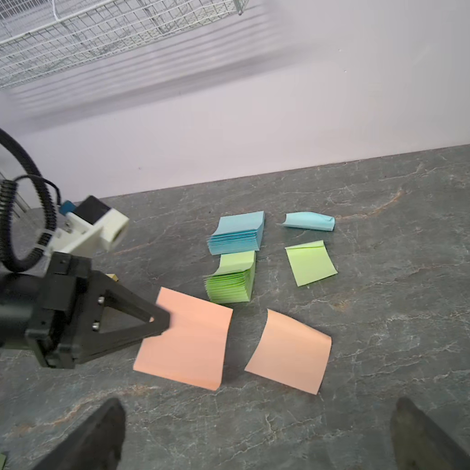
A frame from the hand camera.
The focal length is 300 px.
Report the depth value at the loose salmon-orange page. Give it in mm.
Roughly 318 mm
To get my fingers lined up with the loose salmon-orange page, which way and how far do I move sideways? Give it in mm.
Right: 33 mm
